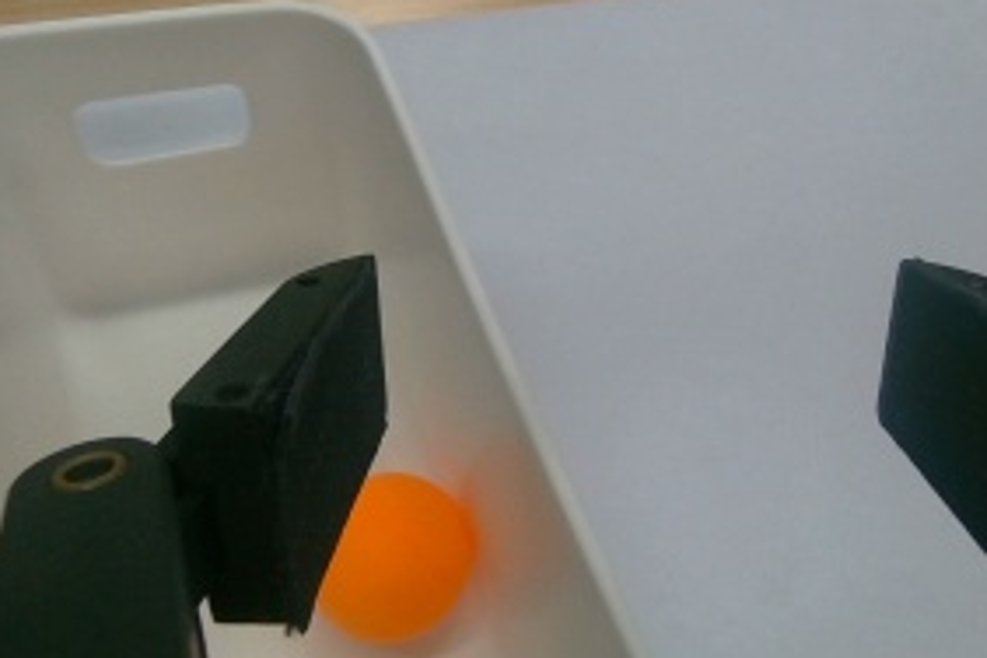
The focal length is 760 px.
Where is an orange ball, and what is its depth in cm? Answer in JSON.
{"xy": [404, 551], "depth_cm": 18.2}
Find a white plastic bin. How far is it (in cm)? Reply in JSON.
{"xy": [138, 162], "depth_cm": 20.0}
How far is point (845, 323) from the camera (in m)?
0.29
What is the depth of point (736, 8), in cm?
38.3
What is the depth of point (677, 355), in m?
0.27
